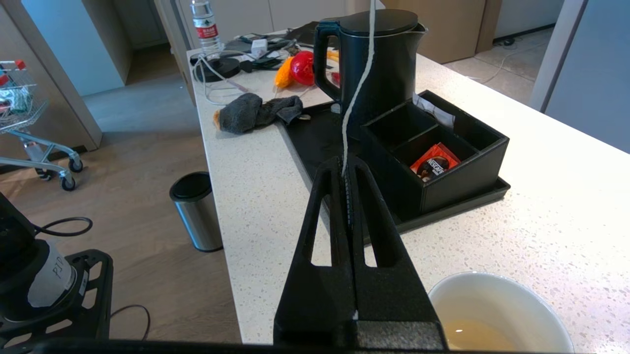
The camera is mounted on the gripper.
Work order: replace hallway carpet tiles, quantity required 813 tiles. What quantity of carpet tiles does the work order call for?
813 tiles.
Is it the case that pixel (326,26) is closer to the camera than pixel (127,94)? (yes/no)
yes
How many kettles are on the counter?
There is one kettle on the counter.
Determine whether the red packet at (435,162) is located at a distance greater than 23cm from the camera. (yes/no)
yes
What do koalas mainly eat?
Koalas mainly eat eucalyptus leaves.
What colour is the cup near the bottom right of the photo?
White.
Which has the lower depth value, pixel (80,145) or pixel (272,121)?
pixel (272,121)
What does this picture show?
A black gripper reaches over a speckled white counter that holds an electric kettle, a divided box, a white cup and some other items.
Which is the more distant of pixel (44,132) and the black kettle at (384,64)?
pixel (44,132)
